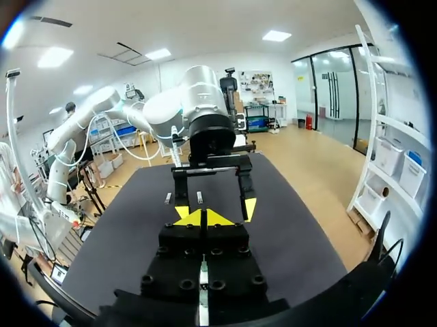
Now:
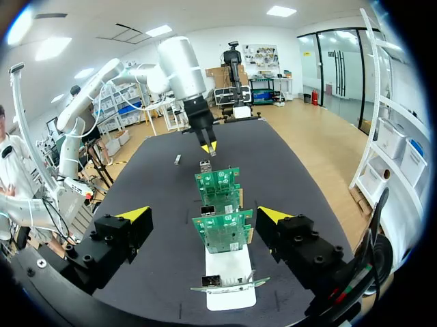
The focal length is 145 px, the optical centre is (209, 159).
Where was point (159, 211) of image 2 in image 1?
[149, 255]
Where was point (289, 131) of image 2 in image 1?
[284, 158]
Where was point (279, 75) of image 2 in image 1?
[274, 102]
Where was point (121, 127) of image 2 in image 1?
[116, 149]
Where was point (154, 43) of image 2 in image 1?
[153, 66]
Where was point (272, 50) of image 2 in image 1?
[267, 76]
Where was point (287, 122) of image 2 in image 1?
[282, 149]
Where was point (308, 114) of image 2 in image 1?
[302, 139]
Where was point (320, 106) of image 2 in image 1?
[314, 130]
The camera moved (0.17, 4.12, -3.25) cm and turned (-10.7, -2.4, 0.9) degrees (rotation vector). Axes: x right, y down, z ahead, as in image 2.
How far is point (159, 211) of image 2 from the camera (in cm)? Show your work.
Match in image 1: (149, 255)
Lens distortion: too large to triangulate
Depth by eye ≈ 34.1 cm
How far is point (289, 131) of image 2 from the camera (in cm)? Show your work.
Match in image 1: (284, 158)
Lens distortion: too large to triangulate
Depth by eye ≈ 209.2 cm
